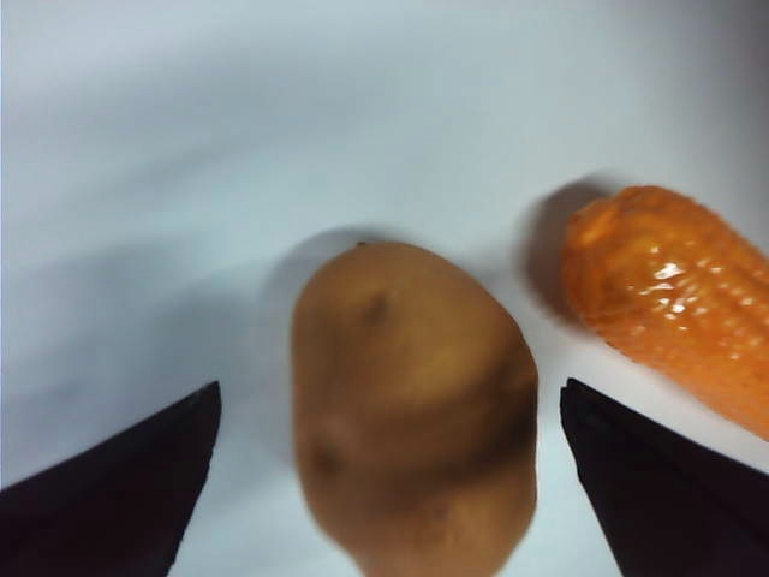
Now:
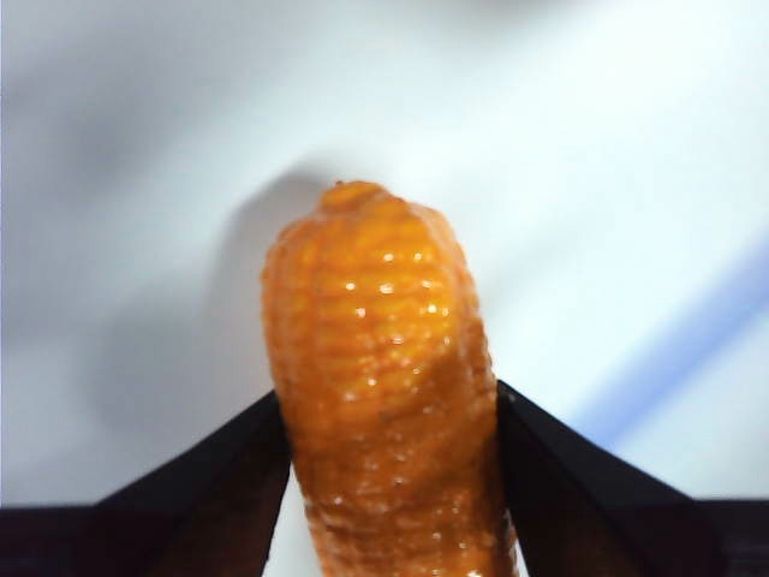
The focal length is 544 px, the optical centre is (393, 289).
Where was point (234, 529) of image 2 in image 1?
on the gripper
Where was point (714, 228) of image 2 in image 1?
out of view
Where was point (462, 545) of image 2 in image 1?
out of view
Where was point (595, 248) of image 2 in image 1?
out of view
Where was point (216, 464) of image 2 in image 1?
on the gripper
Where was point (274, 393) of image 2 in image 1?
on the gripper
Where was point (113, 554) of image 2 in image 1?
on the gripper
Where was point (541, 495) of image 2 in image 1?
on the gripper
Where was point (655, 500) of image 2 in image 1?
on the gripper
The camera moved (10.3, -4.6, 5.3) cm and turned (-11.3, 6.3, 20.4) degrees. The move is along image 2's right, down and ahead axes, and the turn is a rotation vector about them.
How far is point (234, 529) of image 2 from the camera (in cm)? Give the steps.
Same point in image 1: it moves with the camera, so can't triangulate
Depth by eye ≈ 9.3 cm
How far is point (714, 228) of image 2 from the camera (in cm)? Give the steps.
Same point in image 1: out of view, so can't triangulate
Depth by eye ≈ 20.0 cm
